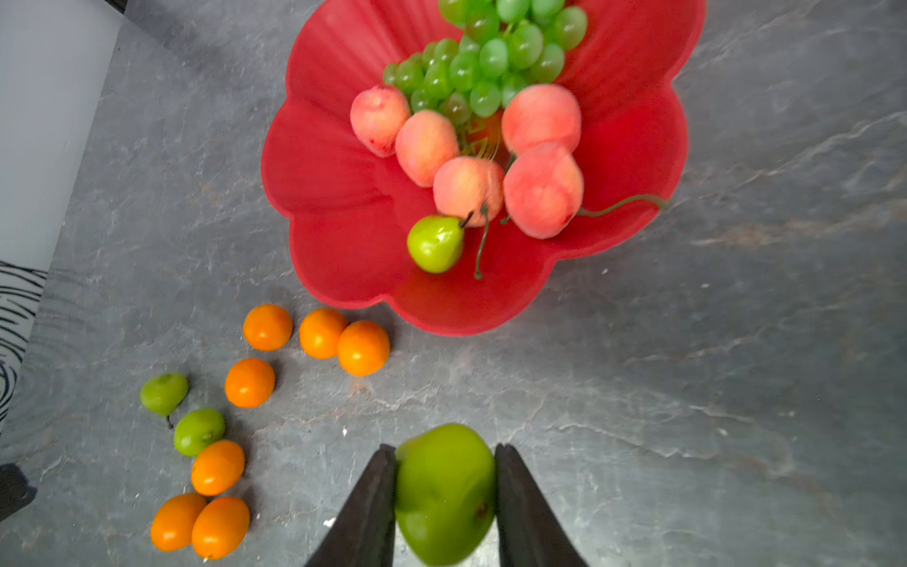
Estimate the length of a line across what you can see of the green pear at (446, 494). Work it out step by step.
Physical span ≈ 2.6 cm
Endpoints: (395, 493), (495, 496)
Apparent span = sqrt((495 - 395)^2 + (496 - 493)^2) = 100 px
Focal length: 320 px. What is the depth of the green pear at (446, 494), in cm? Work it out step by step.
Distance from the camera = focal length * physical span / apparent span = 320 * 2.6 / 100 = 8.3 cm
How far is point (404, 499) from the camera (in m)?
0.08
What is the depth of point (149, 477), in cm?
27.6
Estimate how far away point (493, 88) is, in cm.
18.7
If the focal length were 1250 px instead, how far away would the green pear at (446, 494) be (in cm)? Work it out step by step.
Distance from the camera = focal length * physical span / apparent span = 1250 * 2.6 / 100 = 32.5 cm
